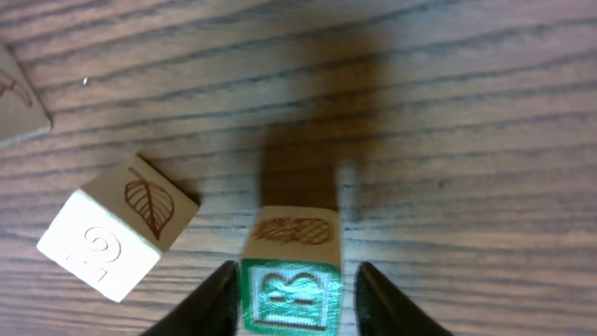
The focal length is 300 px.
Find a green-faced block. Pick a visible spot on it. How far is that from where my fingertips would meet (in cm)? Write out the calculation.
Where the fingertips would meet: pixel (295, 277), depth ≈ 9.5 cm
Green-faced block: pixel (291, 280), depth ≈ 8.3 cm
Ahead = object depth - fingertip depth = 8.3 - 9.5 = -1.2 cm
Right of the fingertips ≈ -0.1 cm
Down from the fingertips ≈ -0.4 cm
Distance = √(ahead² + right² + down²) = √((-1.2)² + (-0.1)² + (-0.4)²) = 1.3 cm
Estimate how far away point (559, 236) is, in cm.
10.4
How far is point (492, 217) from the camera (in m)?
0.103
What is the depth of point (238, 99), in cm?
9.8
